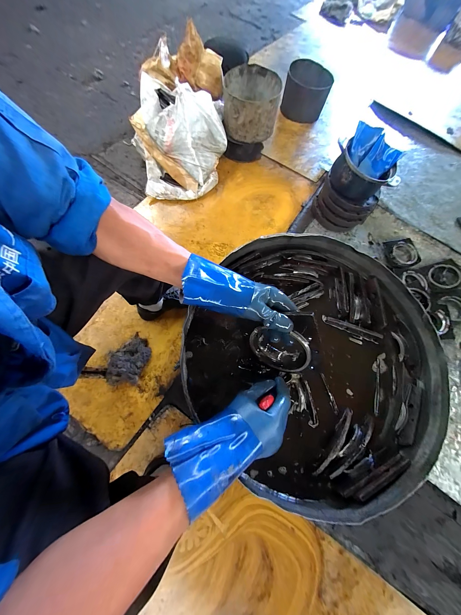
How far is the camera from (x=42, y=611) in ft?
0.59

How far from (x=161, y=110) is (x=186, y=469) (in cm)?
126.6

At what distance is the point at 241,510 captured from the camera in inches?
26.28

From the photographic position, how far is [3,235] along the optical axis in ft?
0.71

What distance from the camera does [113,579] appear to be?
19.9 centimetres

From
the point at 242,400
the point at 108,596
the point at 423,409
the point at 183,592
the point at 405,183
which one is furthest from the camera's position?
the point at 405,183

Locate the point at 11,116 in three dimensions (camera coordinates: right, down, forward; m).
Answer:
(-0.212, -0.185, 0.205)

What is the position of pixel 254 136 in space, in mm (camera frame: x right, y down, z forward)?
(126, -885, 1093)

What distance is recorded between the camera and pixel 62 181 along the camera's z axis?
0.833 ft

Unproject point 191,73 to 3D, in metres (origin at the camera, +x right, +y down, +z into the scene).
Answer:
(-0.177, -1.060, 0.958)

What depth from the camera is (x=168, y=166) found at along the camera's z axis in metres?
1.03

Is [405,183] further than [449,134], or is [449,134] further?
[449,134]

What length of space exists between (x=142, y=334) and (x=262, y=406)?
66.3cm

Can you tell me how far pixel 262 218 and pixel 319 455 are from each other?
3.389ft

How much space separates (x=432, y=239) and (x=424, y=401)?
38.71 inches

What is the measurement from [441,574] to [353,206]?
129.0 centimetres

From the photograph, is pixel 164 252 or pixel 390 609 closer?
pixel 164 252

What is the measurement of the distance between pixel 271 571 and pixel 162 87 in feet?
5.91

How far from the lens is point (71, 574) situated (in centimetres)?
19.6

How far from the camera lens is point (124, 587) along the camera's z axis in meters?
0.20

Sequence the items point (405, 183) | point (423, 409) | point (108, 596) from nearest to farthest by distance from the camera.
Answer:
point (108, 596) < point (423, 409) < point (405, 183)

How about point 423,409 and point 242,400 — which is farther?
point 423,409

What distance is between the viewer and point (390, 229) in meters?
1.09
